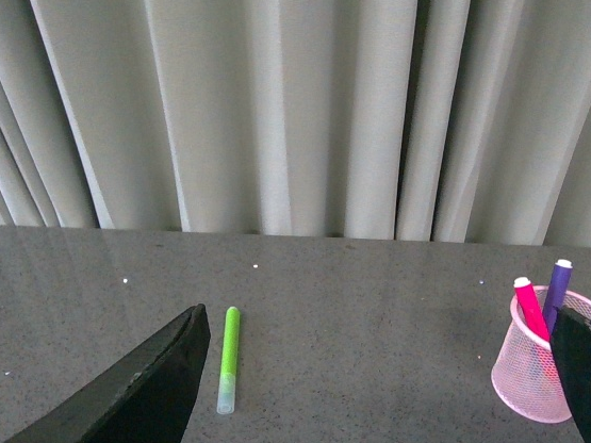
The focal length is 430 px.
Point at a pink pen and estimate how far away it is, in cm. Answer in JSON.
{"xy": [527, 301], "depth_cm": 36.5}
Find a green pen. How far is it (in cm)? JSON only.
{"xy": [229, 350], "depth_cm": 44.0}
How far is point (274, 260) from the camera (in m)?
0.605
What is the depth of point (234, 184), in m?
0.650
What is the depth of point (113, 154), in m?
0.596
